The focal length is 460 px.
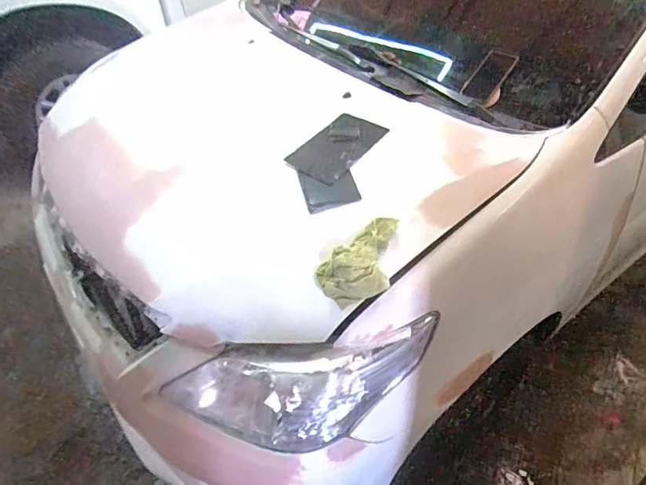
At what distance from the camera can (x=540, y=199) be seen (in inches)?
40.07

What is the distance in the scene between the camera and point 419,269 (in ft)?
2.88

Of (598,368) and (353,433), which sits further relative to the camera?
(598,368)

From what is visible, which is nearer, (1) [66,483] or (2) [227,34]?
(1) [66,483]

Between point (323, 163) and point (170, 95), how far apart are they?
0.72m

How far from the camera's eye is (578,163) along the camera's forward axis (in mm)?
1037

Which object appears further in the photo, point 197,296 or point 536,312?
point 536,312

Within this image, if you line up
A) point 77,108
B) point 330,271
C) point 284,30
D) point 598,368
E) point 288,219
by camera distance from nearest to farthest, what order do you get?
1. point 330,271
2. point 288,219
3. point 77,108
4. point 284,30
5. point 598,368

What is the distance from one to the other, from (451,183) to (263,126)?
511mm

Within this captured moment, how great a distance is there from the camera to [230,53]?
5.232 ft

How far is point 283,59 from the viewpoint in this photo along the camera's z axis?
145.6cm

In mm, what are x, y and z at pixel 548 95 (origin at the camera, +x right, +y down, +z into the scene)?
(568, -369, 1102)

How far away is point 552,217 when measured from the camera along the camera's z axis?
1055mm

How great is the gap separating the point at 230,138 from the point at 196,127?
13.5 cm

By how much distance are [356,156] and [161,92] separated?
0.82 meters

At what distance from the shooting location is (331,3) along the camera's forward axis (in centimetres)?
193.5

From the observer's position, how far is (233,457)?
41.20 inches

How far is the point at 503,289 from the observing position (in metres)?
1.03

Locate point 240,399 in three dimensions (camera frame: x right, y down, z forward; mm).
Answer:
(-161, 308, 916)

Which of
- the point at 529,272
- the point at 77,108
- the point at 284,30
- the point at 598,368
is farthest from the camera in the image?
the point at 598,368

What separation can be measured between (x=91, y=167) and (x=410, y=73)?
0.85 m

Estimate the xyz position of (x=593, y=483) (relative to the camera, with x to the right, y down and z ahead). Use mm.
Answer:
(951, 849, 1527)

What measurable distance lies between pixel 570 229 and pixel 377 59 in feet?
2.43
